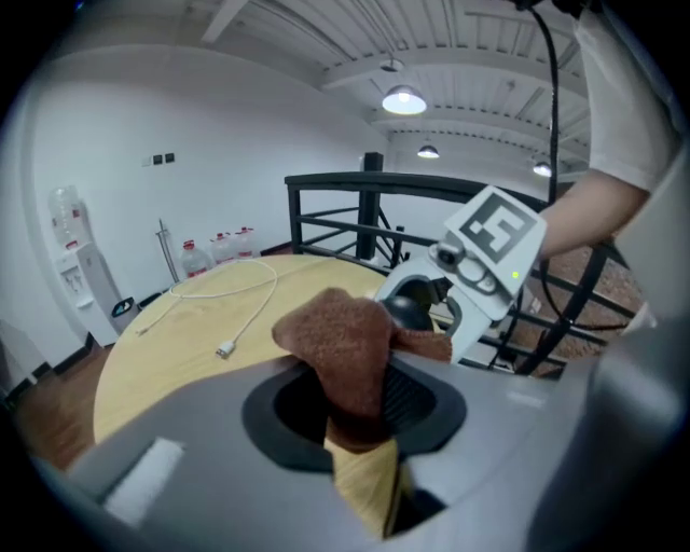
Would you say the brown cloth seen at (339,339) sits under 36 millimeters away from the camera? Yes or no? No
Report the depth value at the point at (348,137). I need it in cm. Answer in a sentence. From the lens, the point at (348,137) is about 275.2 centimeters away.
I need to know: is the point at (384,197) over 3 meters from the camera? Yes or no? Yes
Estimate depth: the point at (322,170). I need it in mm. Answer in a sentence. The point at (322,170) appears at a camera distance of 2483 millimeters.
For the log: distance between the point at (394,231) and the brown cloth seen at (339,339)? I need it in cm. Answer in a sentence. A straight line from the point at (394,231) to the brown cloth seen at (339,339) would be 58.5 centimeters long.
